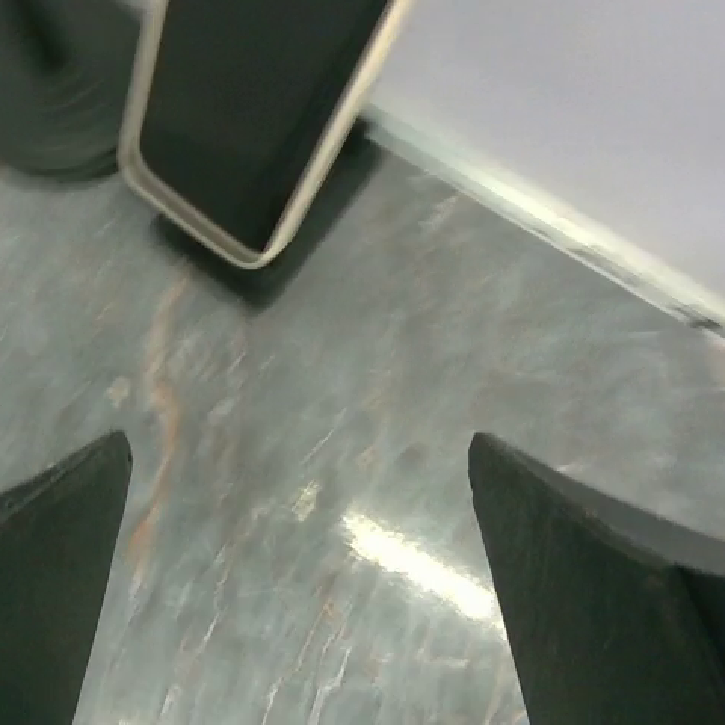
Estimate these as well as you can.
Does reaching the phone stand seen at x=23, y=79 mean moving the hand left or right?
left

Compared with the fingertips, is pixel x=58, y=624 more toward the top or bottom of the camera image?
bottom

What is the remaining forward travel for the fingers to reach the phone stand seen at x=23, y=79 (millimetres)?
209 millimetres

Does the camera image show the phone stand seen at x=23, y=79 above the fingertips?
yes

